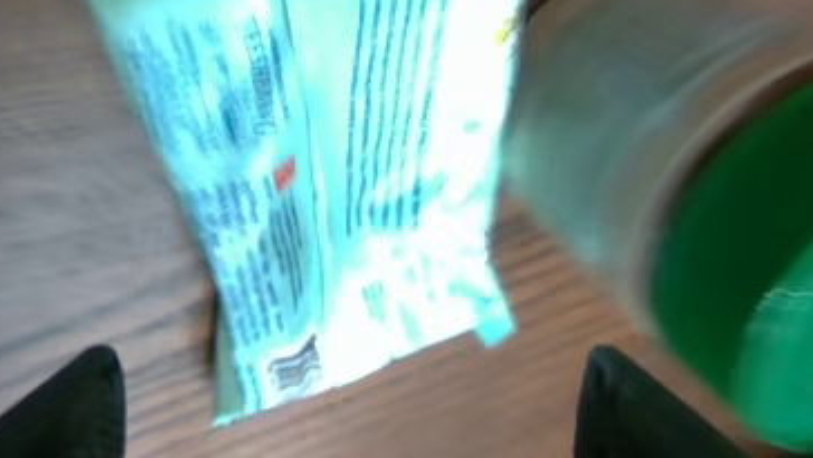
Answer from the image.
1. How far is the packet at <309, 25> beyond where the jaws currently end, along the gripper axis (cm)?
Something like 4.3 cm.
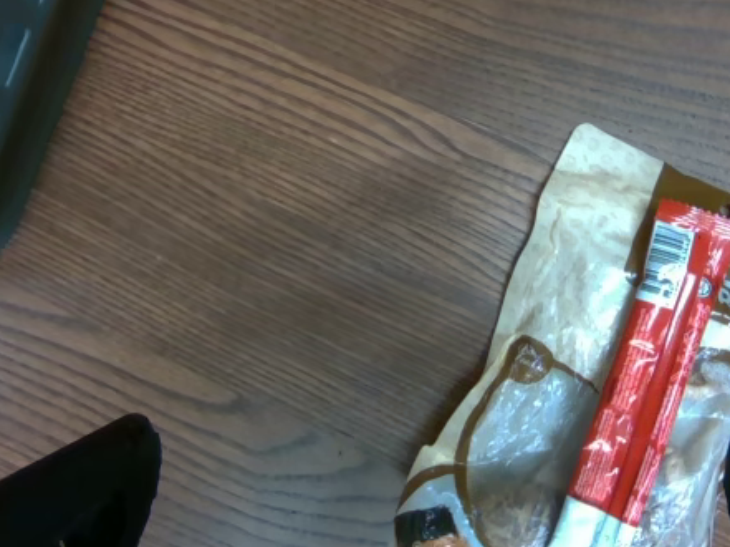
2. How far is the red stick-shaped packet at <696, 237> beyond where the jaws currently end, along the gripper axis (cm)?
Something like 12.3 cm.
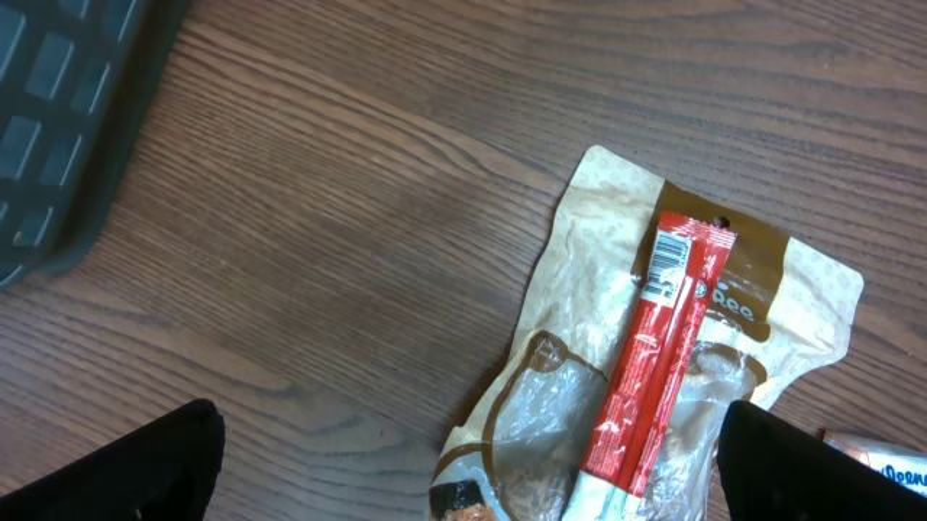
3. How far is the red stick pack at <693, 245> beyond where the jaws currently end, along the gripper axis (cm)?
Something like 12.3 cm.
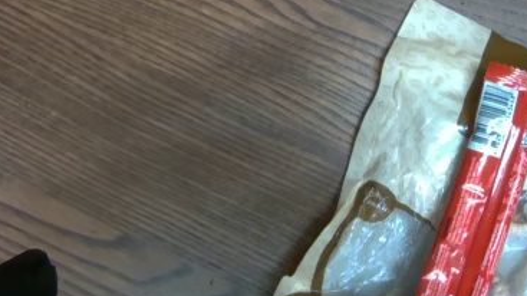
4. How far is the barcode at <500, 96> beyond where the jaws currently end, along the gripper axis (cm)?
Something like 12.4 cm.
